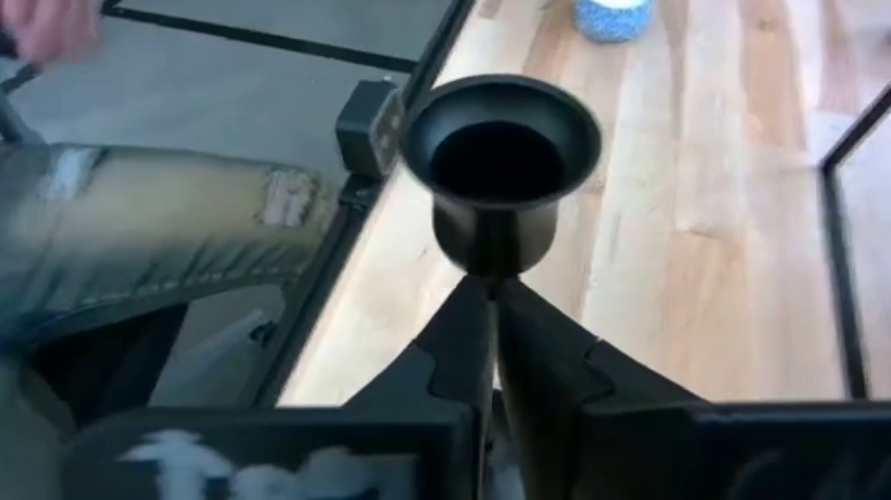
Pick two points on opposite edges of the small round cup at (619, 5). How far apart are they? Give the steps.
Real size ≈ 5.9 cm
Opposite edges: (575, 5), (651, 5)
Size in the image = 651 - 575 = 76 px
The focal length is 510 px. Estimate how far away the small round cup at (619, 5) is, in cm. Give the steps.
Distance from the camera = focal length · real size / size in the image = 510 · 5.9 / 76 = 39.6 cm
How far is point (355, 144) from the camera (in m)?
0.302
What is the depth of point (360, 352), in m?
0.272
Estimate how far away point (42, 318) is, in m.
0.469
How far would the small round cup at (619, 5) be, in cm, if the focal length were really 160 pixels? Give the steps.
Distance from the camera = focal length · real size / size in the image = 160 · 5.9 / 76 = 12.4 cm
